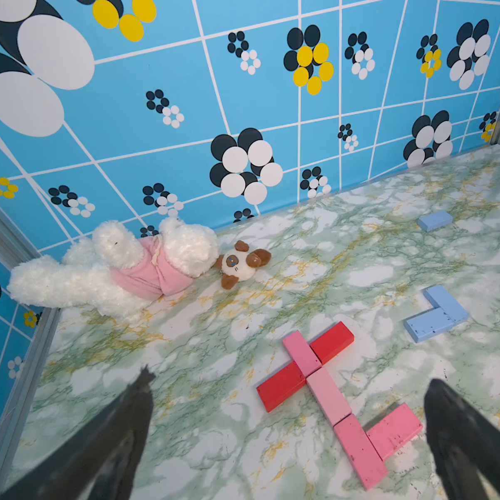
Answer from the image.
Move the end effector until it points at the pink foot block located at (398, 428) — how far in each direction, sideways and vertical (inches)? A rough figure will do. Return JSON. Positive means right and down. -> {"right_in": 5, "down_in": 10}
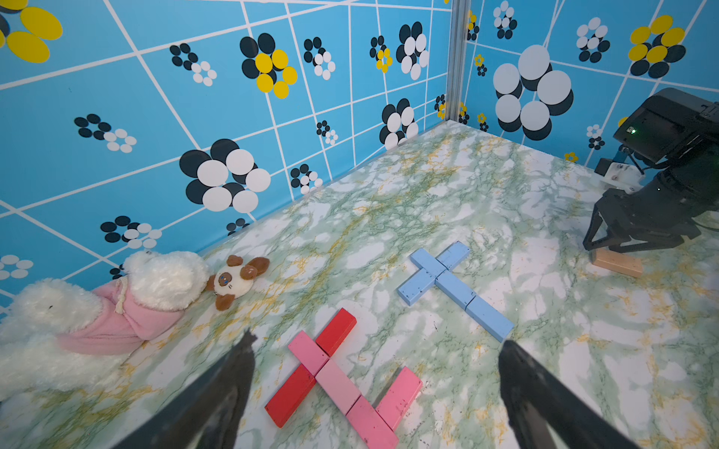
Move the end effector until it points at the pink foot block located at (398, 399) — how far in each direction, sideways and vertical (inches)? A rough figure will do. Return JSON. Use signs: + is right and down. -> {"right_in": 1, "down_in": 10}
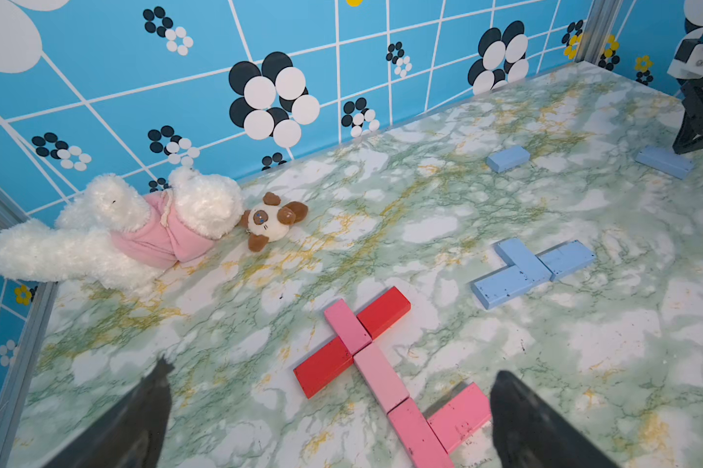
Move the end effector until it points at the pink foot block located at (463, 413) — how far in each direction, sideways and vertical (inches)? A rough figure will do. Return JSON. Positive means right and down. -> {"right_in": 5, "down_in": 9}
